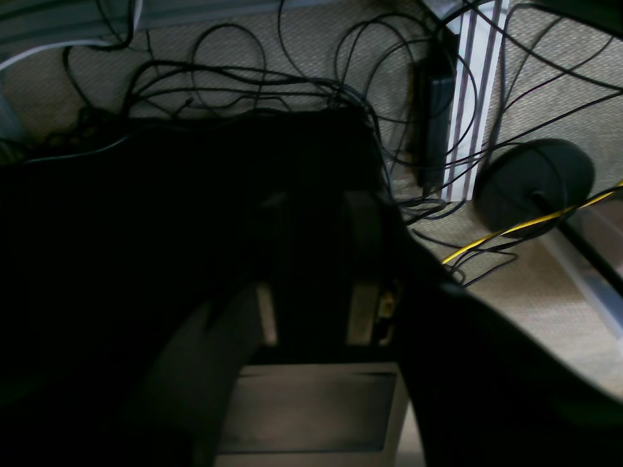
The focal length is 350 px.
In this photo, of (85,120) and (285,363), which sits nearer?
(285,363)

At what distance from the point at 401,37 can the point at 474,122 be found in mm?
187

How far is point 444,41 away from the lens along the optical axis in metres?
0.519

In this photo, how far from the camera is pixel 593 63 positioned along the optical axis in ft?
1.846

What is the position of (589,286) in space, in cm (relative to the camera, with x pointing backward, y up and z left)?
(-63.0, -9.9, -51.8)

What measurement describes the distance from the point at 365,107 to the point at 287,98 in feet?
0.436

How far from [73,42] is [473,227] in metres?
0.779

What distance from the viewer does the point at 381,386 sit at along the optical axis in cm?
26.0

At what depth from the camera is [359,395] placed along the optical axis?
0.879ft

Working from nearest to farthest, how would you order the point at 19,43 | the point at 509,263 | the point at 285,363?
the point at 285,363
the point at 19,43
the point at 509,263

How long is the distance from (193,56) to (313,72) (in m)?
0.191

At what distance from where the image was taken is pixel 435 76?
0.523 m

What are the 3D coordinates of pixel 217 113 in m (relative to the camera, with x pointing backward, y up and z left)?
(-0.623, 0.208, 0.163)

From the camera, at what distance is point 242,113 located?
620mm

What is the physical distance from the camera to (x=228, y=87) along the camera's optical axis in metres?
0.594

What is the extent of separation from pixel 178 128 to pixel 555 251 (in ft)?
2.530

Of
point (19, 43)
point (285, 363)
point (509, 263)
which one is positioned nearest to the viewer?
point (285, 363)

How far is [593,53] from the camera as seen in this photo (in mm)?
553

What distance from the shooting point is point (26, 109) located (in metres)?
0.632

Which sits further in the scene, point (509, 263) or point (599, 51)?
point (509, 263)

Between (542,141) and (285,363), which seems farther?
(542,141)

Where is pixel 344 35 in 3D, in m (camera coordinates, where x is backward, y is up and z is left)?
(-0.539, 0.303, -0.052)

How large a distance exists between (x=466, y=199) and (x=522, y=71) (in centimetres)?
23.9
